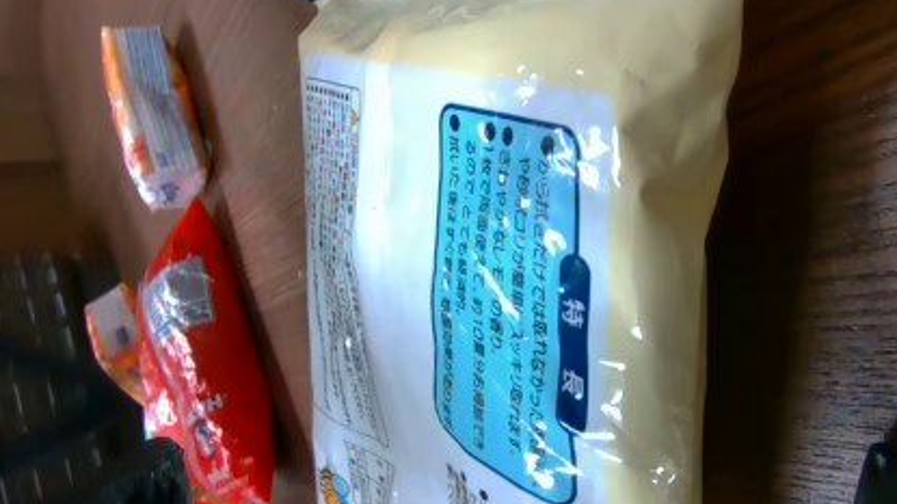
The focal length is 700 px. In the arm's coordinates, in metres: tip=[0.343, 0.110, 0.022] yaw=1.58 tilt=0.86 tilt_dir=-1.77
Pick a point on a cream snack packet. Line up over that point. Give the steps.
Cream snack packet: pixel (519, 42)
Going straight down, the gripper lands at: (601, 433)
Offset right in the image ≈ -0.024 m
Offset up in the image ≈ 0.056 m
Image right, in the arm's axes = (cos(yaw), sin(yaw)) = (cos(1.58), sin(1.58)) = (-0.009, 1.000)
Image up, in the arm's axes = (-sin(yaw), cos(yaw)) = (-1.000, -0.009)
Move = offset right · image right + offset up · image up = -0.024 · (-0.009, 1.000) + 0.056 · (-1.000, -0.009) = (-0.056, -0.025) m
Target = tip + move = (0.343, 0.110) + (-0.056, -0.025) = (0.287, 0.085) m
Length of the move = √((-0.056)² + (-0.025)²) = 0.061 m
Lined up before moving (within 0.02 m)? 0.061 ≥ 0.02, so no
